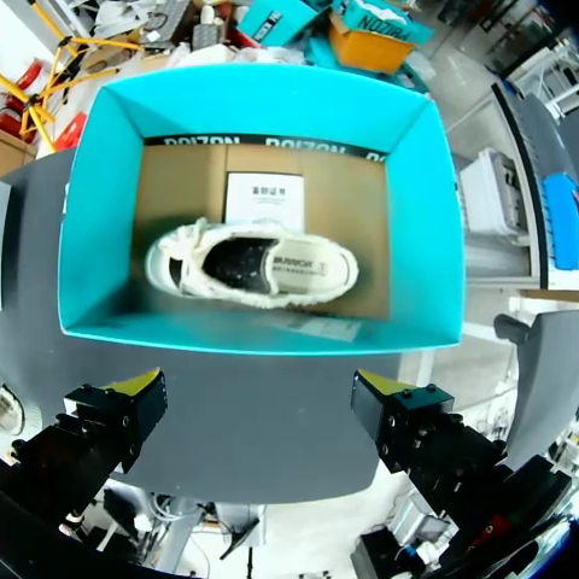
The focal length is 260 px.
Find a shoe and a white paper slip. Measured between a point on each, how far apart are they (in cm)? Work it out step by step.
Shoe: at (262, 264), depth ≈ 25.4 cm
White paper slip: at (256, 196), depth ≈ 34.6 cm
Difference in the image plane ≈ 10.6 cm
Depth difference = 34.6 - 25.4 = 9.2 cm
Total distance = √(difference in the image plane² + depth difference²) = √(10.6² + 9.2²) = 14.0 cm
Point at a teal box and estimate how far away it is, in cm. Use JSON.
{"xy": [135, 109], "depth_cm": 24.7}
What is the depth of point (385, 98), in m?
0.213
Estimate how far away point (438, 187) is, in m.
0.222
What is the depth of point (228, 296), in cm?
24.7
